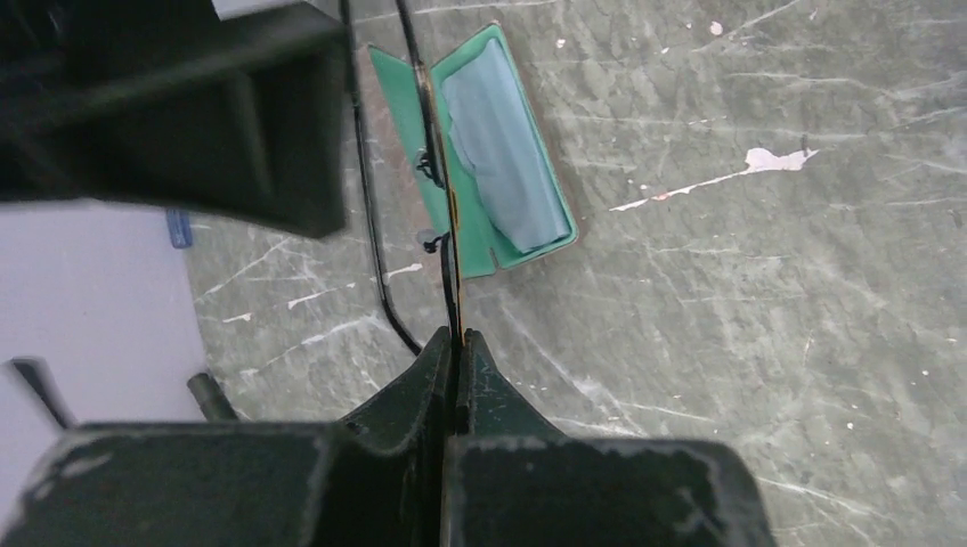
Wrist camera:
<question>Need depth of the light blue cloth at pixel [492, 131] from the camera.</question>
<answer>roughly 13.9 in</answer>
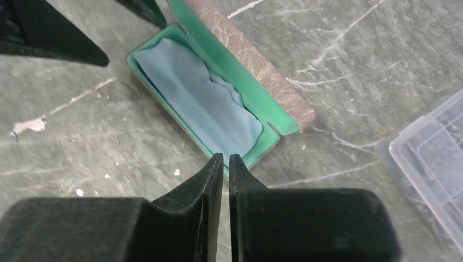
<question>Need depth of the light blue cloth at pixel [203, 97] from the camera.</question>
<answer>roughly 9.3 in</answer>
